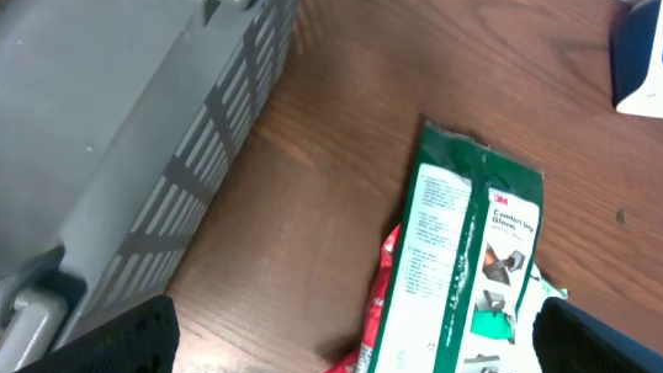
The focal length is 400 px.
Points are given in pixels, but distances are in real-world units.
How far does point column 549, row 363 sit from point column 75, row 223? 7.1in
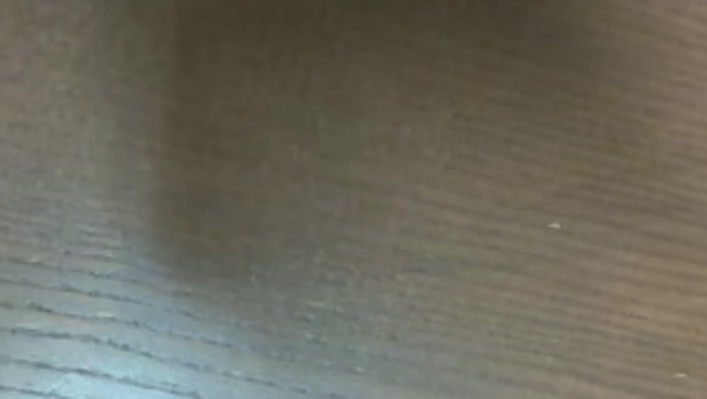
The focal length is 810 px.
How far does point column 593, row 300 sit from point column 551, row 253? 0.7in
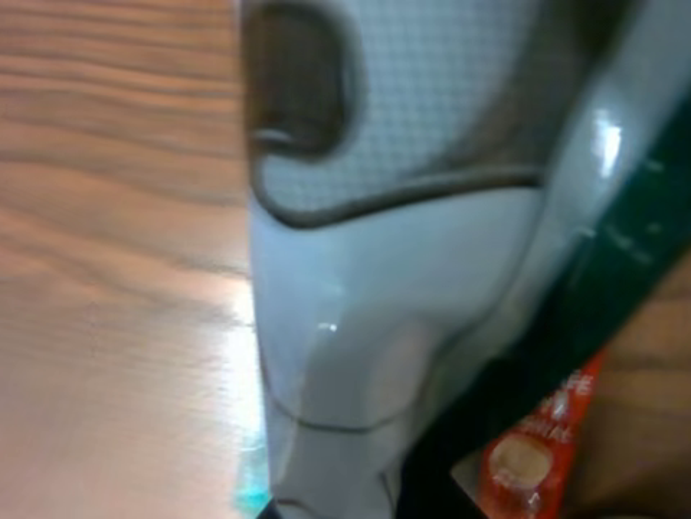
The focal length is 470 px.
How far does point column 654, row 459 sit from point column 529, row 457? 1.7in
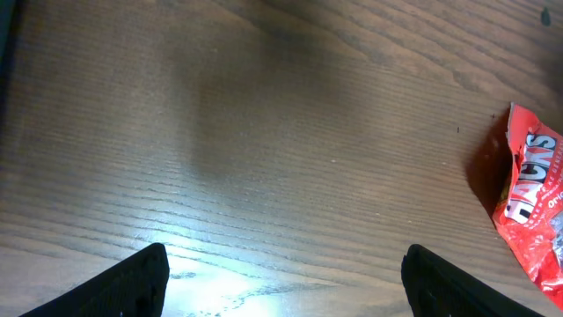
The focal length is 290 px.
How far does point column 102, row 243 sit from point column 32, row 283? 1.9in
